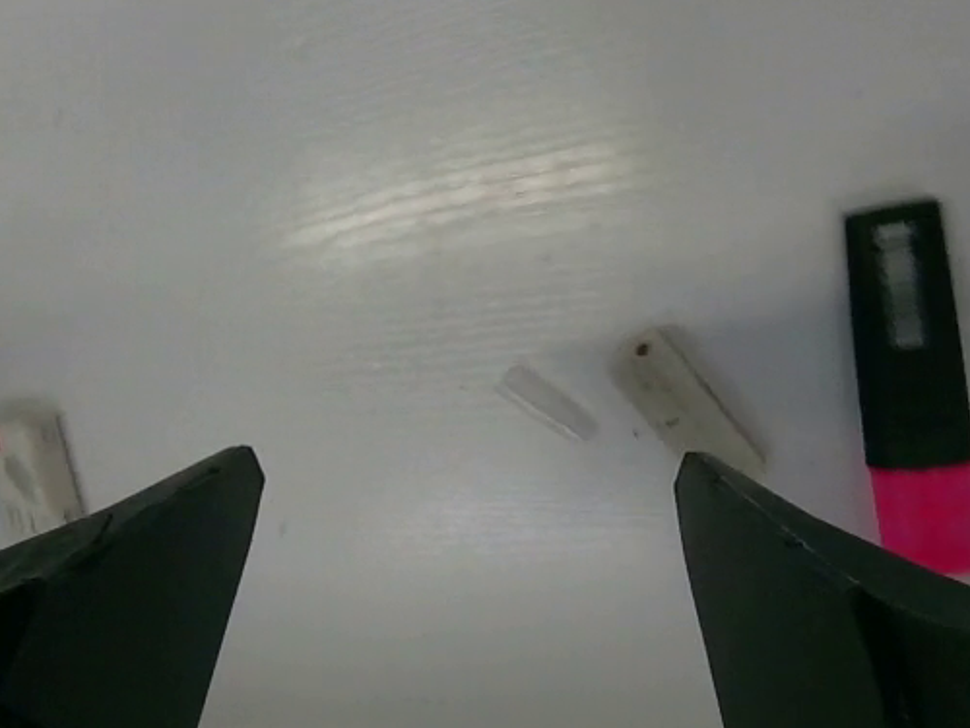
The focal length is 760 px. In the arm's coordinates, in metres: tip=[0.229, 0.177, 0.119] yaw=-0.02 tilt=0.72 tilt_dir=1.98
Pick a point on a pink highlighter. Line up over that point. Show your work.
Pink highlighter: pixel (906, 330)
Going straight down, the gripper lands at: (590, 364)
Gap right in the picture ≈ 0.088 m
Gap up in the picture ≈ 0.019 m
Picture right, in the arm's axes = (cos(yaw), sin(yaw)) = (cos(-0.02), sin(-0.02)) = (1.000, -0.020)
Picture up, in the arm's axes = (-sin(yaw), cos(yaw)) = (0.020, 1.000)
Move = gap right × picture right + gap up × picture up = 0.088 × (1.000, -0.020) + 0.019 × (0.020, 1.000) = (0.088, 0.017) m
New position = tip + move = (0.229, 0.177) + (0.088, 0.017) = (0.317, 0.194) m
Distance to move = √(0.088² + 0.017²) = 0.090 m
Already lined up (within 0.02 m)? 0.090 ≥ 0.02, so no
